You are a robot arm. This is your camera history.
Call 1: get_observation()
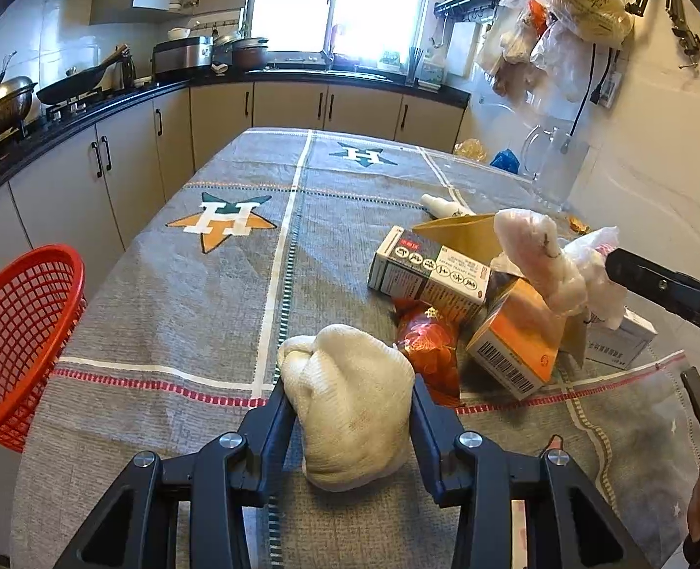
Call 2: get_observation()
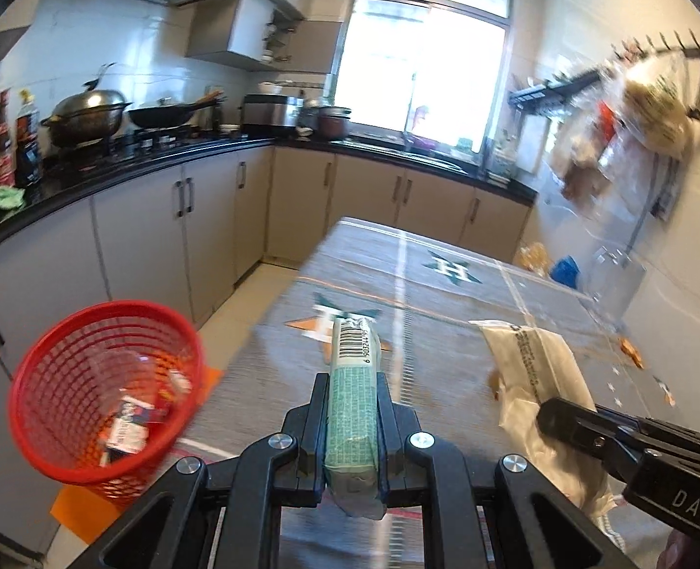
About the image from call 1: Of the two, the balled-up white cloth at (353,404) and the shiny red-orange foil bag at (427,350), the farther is the shiny red-orange foil bag.
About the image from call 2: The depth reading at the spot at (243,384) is 21.3 cm.
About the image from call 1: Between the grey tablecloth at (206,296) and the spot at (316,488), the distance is 13.5 cm.
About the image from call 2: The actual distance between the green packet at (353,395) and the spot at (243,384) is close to 15.0 cm.
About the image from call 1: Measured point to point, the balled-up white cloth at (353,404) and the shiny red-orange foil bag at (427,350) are 6.7 cm apart.
